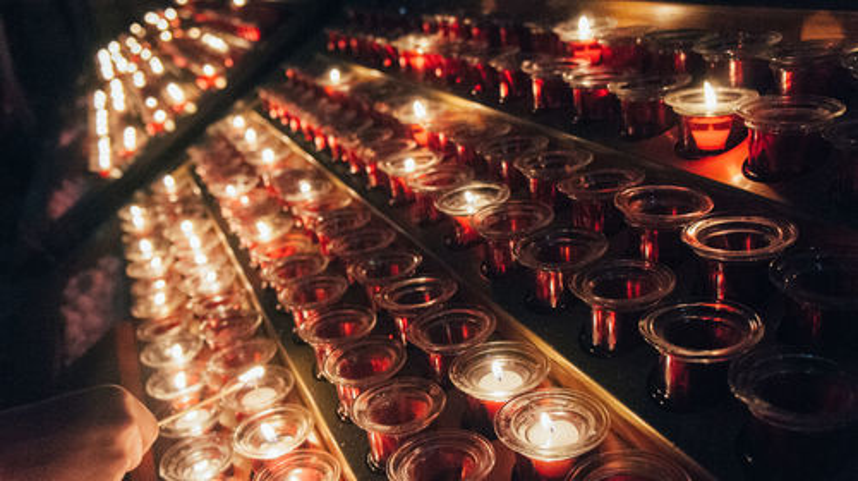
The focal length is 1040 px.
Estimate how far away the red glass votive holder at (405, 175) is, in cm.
100.4
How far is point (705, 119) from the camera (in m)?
0.73
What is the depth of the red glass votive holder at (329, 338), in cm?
89.6
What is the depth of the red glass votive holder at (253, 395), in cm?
96.2
